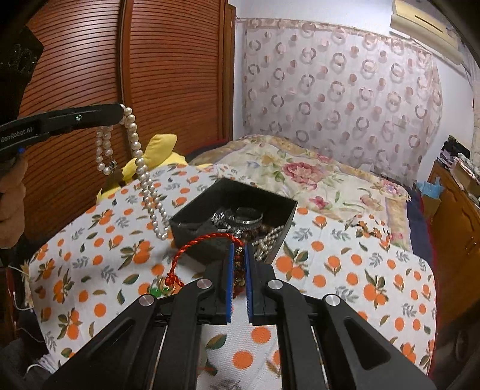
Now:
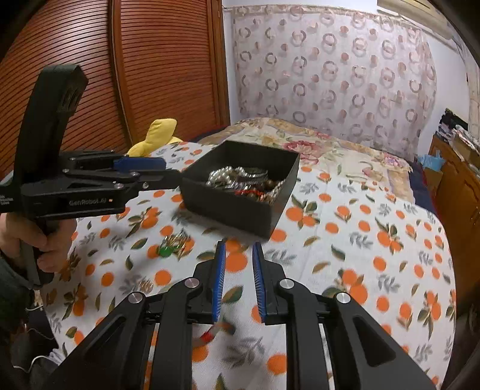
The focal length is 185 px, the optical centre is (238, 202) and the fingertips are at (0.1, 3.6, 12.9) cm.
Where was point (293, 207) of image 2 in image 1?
[284, 256]
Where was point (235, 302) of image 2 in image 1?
[218, 348]
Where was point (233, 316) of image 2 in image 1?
[216, 360]
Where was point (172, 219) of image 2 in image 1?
[163, 257]
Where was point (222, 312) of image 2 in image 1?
[206, 356]
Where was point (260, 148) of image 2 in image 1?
[257, 190]
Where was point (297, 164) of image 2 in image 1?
[294, 210]
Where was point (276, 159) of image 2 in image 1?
[273, 202]
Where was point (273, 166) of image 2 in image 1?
[269, 208]
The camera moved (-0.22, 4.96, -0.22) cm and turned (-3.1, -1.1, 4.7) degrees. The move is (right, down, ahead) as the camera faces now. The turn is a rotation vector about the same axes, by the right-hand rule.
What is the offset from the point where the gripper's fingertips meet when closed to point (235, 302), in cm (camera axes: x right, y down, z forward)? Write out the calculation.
Match in image 1: (218, 348)
Lens distortion: too large to triangulate
Depth ~ 15.8 cm
Right of the camera ~ -0.3 cm
Down from the camera ~ 9.5 cm
From the fingertips = (right, down, depth) - fingertips = (-0.3, 9.5, 15.8) - (0.1, 3.6, 12.9) = (-0.4, 5.9, 2.9) cm
Would closing now pinch that exact spot? no
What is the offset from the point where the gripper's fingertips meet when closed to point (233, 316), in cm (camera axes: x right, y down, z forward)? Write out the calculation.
Match in image 1: (216, 360)
Lens distortion: too large to triangulate
Depth ~ 14.7 cm
Right of the camera ~ -0.5 cm
Down from the camera ~ 10.5 cm
From the fingertips = (right, down, depth) - fingertips = (-0.5, 10.5, 14.7) - (0.1, 3.6, 12.9) = (-0.6, 6.9, 1.8) cm
Would closing now pinch that exact spot? no
